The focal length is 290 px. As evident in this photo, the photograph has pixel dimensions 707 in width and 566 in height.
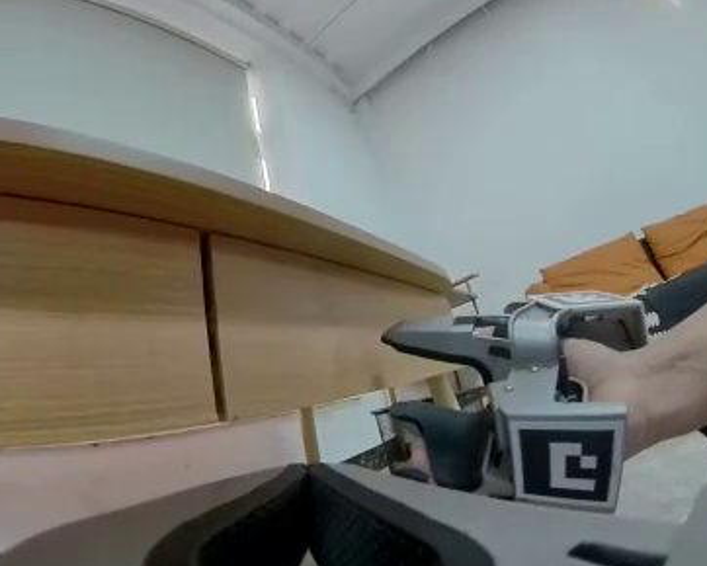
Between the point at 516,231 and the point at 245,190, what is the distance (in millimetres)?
1905

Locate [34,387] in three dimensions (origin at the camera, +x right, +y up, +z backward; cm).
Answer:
(-12.5, -3.9, -7.1)

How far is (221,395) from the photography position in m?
0.140

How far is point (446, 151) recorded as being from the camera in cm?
207.5

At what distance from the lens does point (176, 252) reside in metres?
0.149

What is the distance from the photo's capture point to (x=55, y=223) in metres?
0.099

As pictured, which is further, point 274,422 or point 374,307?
point 274,422

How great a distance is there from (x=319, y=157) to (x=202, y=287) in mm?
1640

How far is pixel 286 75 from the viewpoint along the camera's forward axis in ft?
6.045

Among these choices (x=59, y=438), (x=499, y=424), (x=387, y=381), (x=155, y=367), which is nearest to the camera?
(x=59, y=438)

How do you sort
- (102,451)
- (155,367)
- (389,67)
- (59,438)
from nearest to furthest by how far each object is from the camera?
(59,438) → (155,367) → (102,451) → (389,67)

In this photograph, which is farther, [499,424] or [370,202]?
[370,202]

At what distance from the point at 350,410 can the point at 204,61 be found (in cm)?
217.3

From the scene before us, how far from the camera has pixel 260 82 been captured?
68.66 inches

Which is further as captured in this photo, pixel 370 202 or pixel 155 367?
pixel 370 202

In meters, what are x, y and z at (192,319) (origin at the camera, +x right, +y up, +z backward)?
(-0.085, -0.018, -0.141)

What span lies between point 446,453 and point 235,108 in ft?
6.393

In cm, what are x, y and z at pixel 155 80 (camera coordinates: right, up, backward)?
(-93.2, 105.9, -114.0)

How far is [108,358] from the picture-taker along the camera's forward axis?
0.328 ft

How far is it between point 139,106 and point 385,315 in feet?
4.739

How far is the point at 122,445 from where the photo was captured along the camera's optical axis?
423 mm

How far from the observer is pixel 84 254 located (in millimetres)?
107

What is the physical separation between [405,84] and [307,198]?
1.802 m
